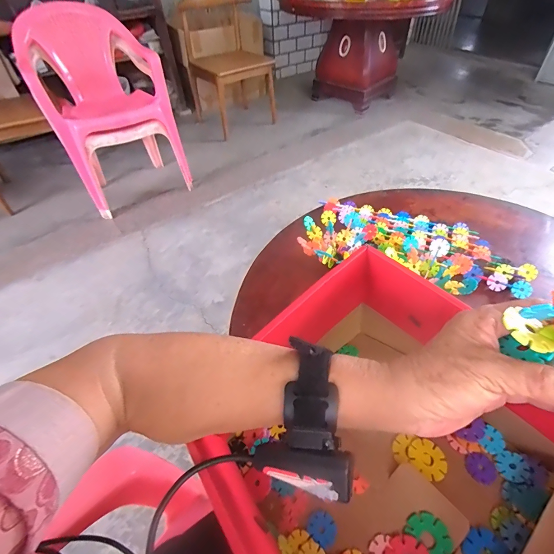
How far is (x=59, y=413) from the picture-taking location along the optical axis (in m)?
0.200

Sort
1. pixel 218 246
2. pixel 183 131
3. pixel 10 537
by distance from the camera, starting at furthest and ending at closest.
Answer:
pixel 183 131 > pixel 218 246 > pixel 10 537

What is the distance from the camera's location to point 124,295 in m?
1.313

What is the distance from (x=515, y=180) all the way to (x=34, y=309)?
229.8 centimetres

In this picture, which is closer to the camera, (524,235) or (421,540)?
(421,540)

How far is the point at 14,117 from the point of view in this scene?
1373mm

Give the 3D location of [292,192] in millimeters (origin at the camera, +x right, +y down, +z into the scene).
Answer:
(88, -459, 1706)

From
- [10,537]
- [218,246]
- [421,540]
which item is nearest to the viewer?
[10,537]

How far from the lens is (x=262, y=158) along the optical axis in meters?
1.859

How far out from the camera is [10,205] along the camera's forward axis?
1.636 meters

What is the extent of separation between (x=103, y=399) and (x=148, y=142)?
6.082 feet

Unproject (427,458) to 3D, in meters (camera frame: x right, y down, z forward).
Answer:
(0.175, 0.210, 0.361)

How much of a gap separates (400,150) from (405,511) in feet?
6.411

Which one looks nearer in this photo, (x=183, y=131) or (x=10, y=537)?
(x=10, y=537)

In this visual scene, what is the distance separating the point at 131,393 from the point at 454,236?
63.6 cm

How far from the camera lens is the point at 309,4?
70.29 inches

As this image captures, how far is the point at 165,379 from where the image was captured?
0.226 meters

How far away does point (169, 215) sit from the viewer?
158.2 cm

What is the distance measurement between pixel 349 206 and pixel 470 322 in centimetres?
54.4

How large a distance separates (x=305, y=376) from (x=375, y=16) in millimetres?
2166

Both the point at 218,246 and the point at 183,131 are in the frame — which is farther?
the point at 183,131

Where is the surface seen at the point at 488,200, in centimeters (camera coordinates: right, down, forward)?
(50.8, -18.5, 73.3)

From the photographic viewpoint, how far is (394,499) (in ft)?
1.094
